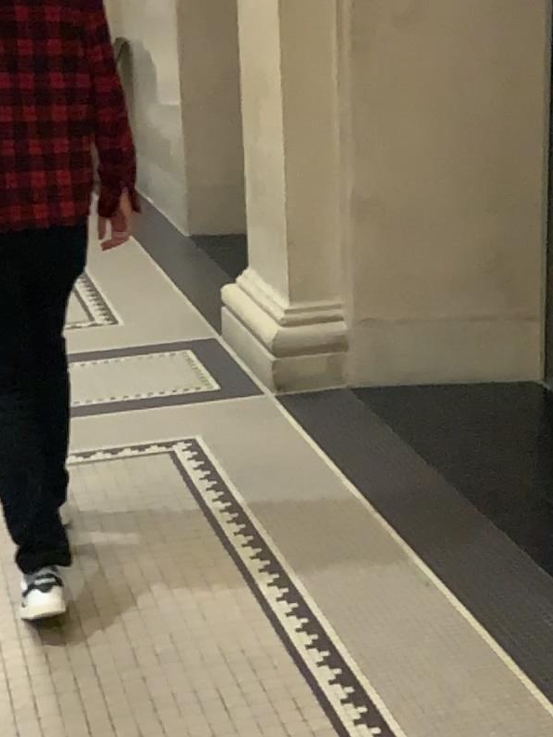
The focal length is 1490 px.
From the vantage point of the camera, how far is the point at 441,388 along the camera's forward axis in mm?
4729

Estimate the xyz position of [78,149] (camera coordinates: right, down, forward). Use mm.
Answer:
(-432, -475, 3244)

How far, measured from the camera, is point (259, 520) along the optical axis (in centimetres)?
381

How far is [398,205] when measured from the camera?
4641 mm

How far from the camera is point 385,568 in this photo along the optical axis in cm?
351

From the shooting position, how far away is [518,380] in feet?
15.7

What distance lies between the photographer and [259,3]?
4.60 m

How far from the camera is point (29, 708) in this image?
2933mm

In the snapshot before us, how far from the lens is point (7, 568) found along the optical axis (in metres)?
3.56

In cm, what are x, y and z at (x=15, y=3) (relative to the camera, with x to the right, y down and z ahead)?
(-55, -76, 311)

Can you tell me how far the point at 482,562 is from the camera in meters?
3.52
